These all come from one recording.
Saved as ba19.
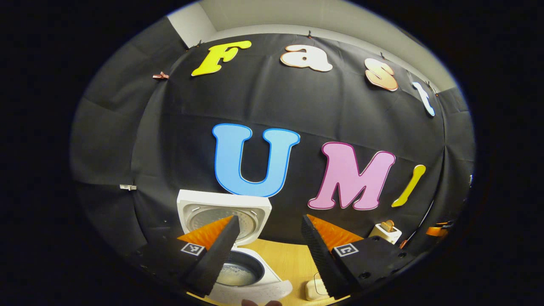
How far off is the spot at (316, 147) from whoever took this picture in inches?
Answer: approximately 18.7 inches
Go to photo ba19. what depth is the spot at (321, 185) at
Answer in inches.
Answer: approximately 19.2 inches
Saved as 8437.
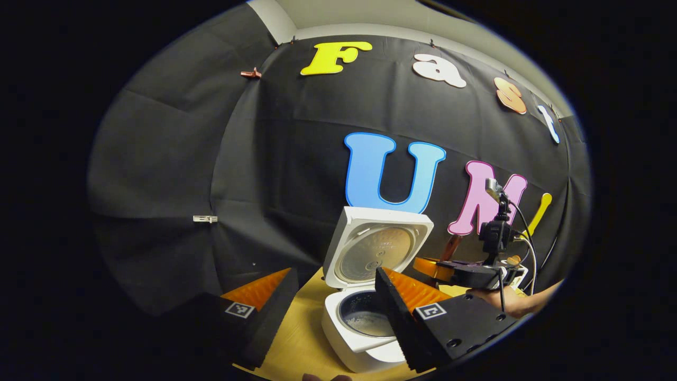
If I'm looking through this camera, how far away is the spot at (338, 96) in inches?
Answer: approximately 20.4 inches
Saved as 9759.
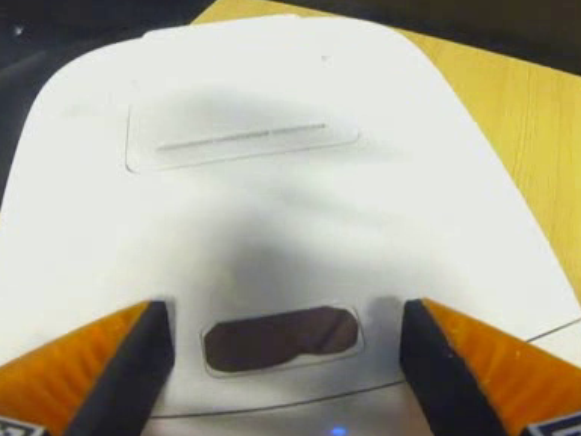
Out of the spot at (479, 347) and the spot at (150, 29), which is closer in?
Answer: the spot at (479, 347)
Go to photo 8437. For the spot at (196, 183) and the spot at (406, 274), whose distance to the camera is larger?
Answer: the spot at (406, 274)
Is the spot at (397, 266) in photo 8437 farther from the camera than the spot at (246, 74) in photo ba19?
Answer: no
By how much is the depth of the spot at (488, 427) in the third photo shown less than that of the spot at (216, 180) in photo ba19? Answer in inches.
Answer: 17.4 inches
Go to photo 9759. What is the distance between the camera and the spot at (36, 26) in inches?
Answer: approximately 24.0 inches
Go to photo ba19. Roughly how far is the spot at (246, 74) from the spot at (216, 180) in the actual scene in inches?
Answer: approximately 21.3 inches
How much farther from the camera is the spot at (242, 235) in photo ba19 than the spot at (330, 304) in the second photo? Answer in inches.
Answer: 2.1 inches
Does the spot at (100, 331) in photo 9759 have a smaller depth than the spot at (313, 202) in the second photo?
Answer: yes
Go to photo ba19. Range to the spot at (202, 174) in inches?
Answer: approximately 21.3 inches
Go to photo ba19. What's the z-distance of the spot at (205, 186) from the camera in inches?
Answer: approximately 21.5 inches
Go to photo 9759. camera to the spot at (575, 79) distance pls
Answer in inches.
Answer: approximately 19.4 inches
